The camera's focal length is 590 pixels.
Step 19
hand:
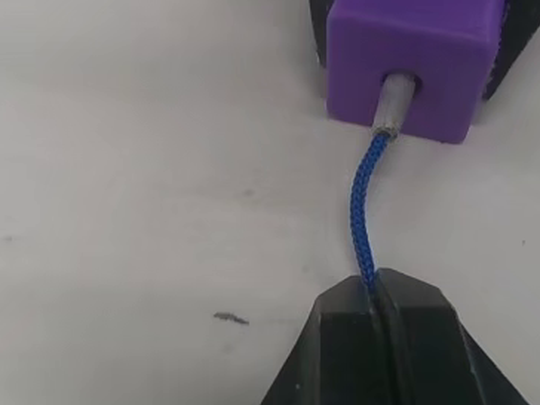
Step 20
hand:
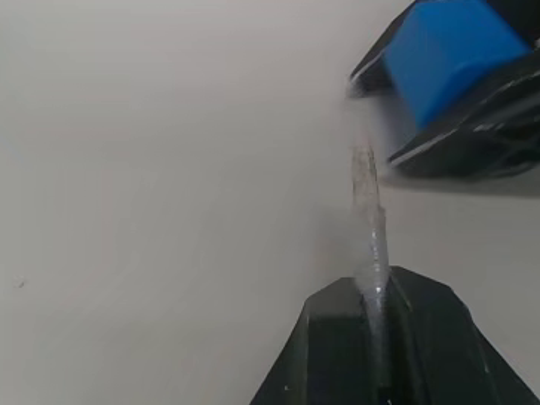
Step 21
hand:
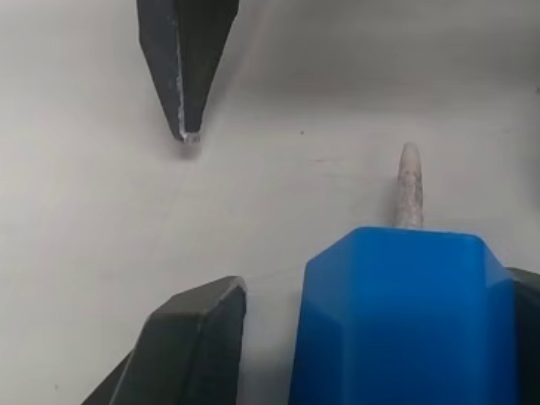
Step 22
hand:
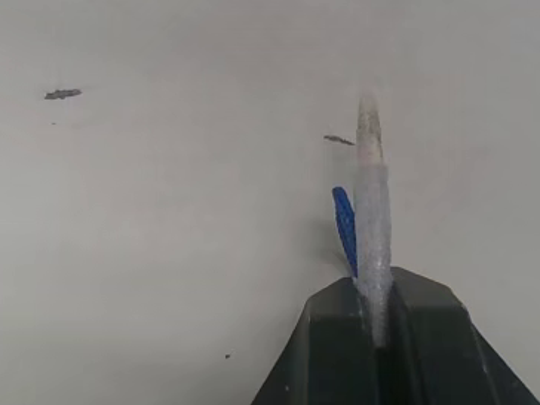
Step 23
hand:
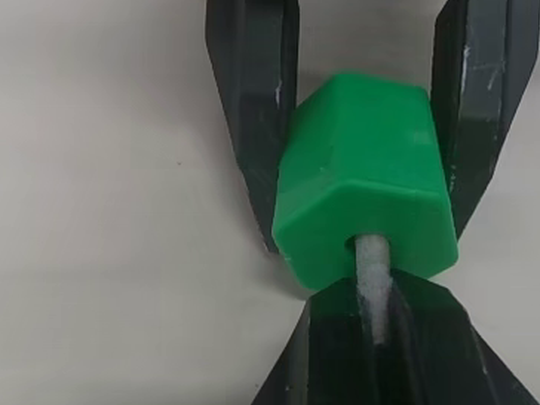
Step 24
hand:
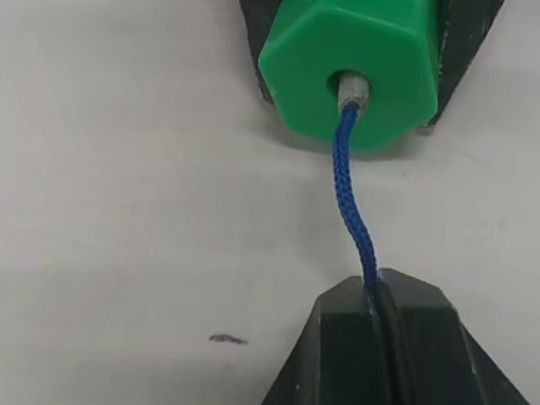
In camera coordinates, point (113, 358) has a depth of 97 mm.
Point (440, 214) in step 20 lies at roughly 130 mm from the camera.
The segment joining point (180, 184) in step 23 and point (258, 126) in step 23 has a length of 26 mm.
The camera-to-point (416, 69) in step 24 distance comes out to 94 mm.
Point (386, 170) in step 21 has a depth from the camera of 114 mm.
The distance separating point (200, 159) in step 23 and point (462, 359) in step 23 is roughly 76 mm.
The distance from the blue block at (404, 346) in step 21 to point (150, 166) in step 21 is 66 mm.
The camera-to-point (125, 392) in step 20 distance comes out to 106 mm.
